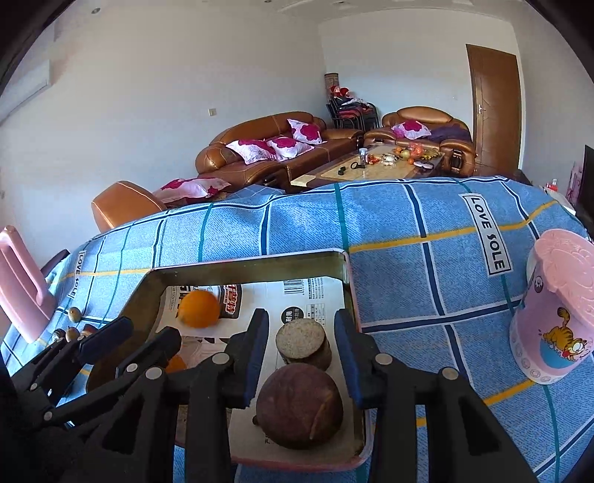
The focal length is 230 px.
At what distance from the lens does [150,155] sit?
5.790ft

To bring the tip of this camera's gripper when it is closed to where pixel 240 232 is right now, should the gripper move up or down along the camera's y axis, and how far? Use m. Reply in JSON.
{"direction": "up", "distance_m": 0.061}

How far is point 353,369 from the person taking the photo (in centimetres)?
7.4

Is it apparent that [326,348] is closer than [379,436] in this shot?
No

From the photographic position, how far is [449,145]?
212.0 cm

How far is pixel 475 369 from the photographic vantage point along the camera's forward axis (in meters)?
0.113

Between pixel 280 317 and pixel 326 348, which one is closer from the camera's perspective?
pixel 326 348

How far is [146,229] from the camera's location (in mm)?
272

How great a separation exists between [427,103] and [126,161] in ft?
13.717

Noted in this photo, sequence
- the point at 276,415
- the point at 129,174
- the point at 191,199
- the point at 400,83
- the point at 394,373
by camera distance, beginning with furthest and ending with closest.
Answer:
1. the point at 400,83
2. the point at 129,174
3. the point at 191,199
4. the point at 276,415
5. the point at 394,373

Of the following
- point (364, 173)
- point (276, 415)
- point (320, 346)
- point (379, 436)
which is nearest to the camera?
point (379, 436)

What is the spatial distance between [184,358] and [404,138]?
3239mm

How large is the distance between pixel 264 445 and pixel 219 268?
0.151 meters

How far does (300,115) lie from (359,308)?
333.6cm

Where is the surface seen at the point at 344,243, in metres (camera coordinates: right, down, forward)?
(0.043, -0.011, 0.212)

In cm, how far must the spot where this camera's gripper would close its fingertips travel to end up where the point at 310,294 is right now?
7.0

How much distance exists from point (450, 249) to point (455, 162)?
288.2 centimetres

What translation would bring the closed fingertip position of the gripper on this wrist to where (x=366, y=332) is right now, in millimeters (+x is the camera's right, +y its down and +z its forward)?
(51, 23, 36)

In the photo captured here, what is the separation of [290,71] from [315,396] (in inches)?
154.76

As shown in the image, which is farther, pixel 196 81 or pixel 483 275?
pixel 196 81

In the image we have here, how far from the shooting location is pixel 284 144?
7.323ft

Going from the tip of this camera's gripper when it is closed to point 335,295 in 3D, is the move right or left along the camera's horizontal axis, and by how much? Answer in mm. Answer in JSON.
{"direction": "right", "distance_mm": 30}

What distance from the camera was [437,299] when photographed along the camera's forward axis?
0.170m

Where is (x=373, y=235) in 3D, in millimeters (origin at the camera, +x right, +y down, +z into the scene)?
(69, -19, 206)

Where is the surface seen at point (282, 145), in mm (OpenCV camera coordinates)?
(-177, -1161, 2204)

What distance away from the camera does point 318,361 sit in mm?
131

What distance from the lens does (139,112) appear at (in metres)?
1.490
